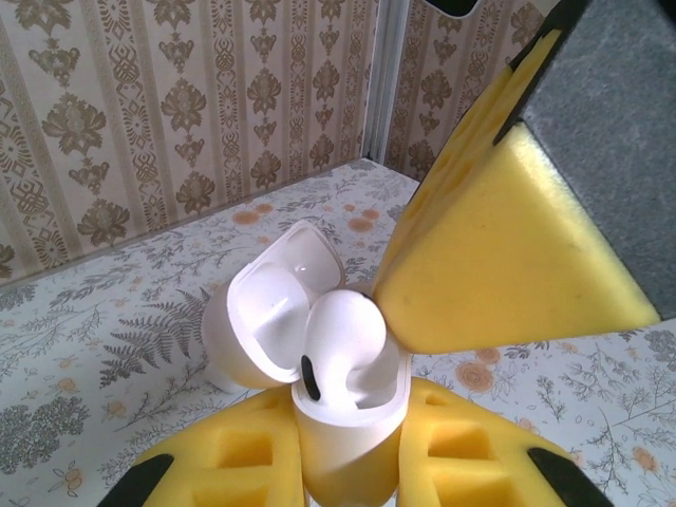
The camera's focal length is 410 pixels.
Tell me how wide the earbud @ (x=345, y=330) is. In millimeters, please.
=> About 13 mm, judging by the image.
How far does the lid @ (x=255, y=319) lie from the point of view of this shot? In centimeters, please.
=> I'd estimate 7.1 cm.
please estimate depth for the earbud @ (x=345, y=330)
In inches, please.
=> About 2.7 in.
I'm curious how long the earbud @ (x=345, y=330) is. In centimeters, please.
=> Maybe 2.0 cm.
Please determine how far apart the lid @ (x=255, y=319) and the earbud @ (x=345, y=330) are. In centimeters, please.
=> Estimated: 1.6 cm.
